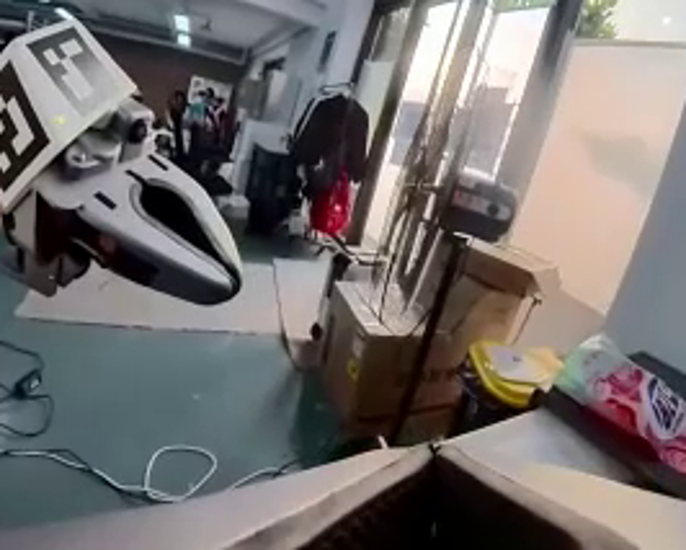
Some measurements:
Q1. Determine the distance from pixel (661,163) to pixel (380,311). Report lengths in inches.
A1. 52.8in

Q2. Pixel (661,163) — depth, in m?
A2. 1.215m

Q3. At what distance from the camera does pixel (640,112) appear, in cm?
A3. 129.6cm

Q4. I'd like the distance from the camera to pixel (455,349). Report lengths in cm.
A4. 153.7cm

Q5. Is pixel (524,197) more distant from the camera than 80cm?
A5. Yes

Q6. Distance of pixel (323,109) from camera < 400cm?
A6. Yes

